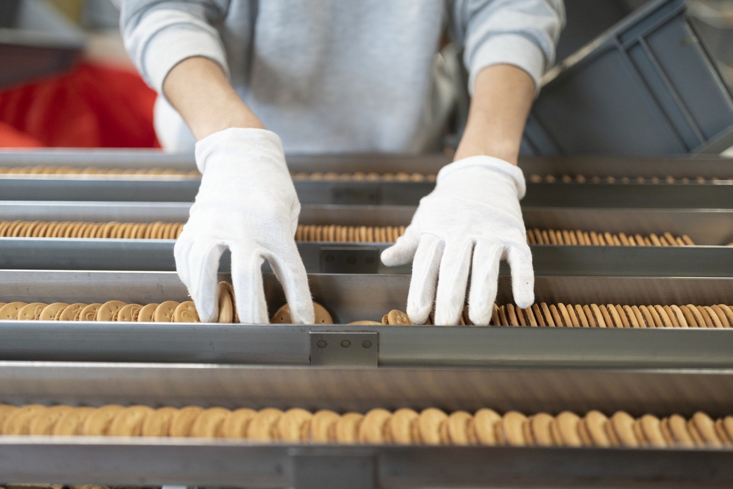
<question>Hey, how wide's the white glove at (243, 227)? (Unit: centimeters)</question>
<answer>About 10.9 centimeters</answer>
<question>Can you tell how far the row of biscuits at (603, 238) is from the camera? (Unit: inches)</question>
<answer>About 29.6 inches</answer>
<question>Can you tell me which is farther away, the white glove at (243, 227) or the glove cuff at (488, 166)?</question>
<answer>The glove cuff</answer>
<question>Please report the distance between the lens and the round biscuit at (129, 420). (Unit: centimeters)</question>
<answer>About 54.1 centimeters</answer>
